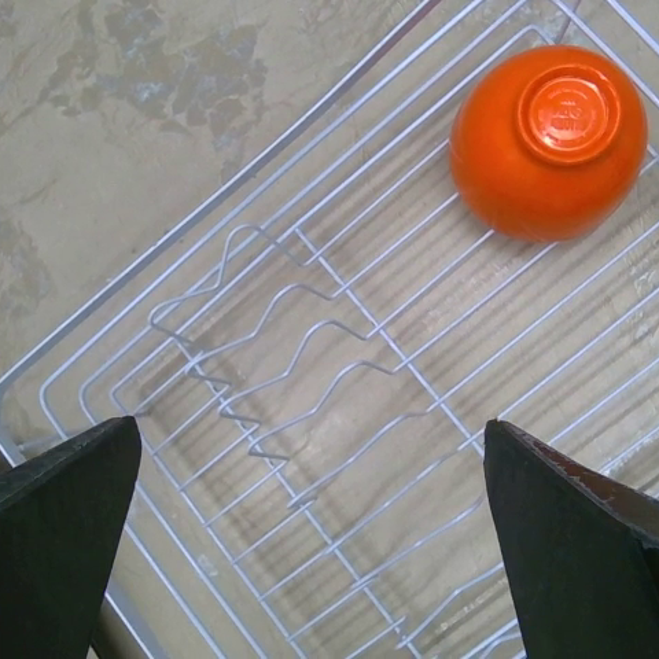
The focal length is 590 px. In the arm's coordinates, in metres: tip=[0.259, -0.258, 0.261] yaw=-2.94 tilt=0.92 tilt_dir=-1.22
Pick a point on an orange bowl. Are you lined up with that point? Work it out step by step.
Orange bowl: at (547, 150)
Spot straight below the gripper: (395, 394)
Error right in the image ~ 0.084 m
Error up in the image ~ 0.127 m
Image right, in the arm's axes = (cos(yaw), sin(yaw)) = (cos(-2.94), sin(-2.94)) = (-0.980, -0.200)
Image up, in the arm's axes = (-sin(yaw), cos(yaw)) = (0.200, -0.980)
Move = error right * image right + error up * image up = 0.084 * (-0.980, -0.200) + 0.127 * (0.200, -0.980) = (-0.057, -0.141) m
Target = tip + move = (0.259, -0.258) + (-0.057, -0.141) = (0.202, -0.399) m
Length of the move = sqrt((-0.057)**2 + (-0.141)**2) = 0.152 m
Lined up (within 0.02 m)? 0.152 >= 0.02, so no
